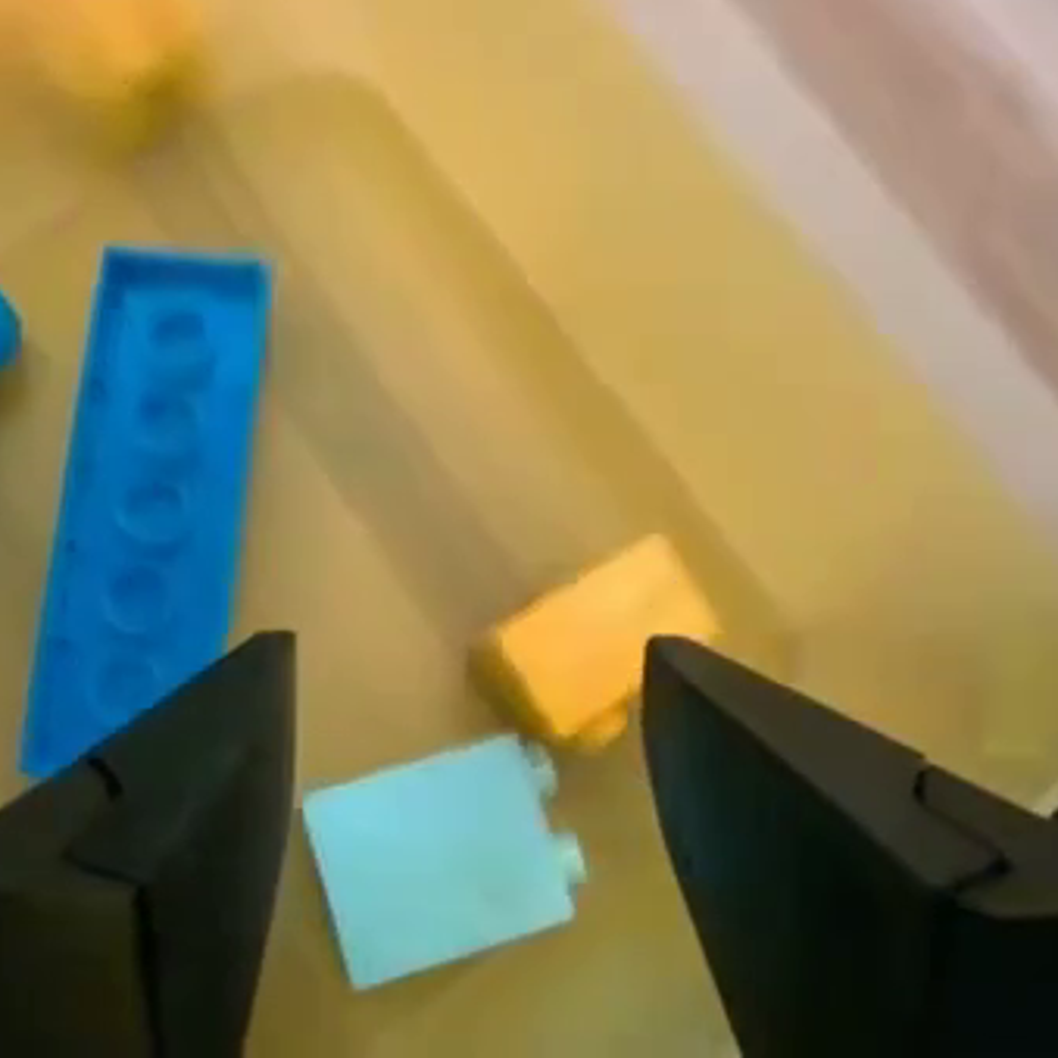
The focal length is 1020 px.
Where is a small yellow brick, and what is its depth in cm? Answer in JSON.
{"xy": [560, 653], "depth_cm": 16.1}
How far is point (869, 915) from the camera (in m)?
0.065
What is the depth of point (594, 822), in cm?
18.8
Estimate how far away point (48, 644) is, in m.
0.175
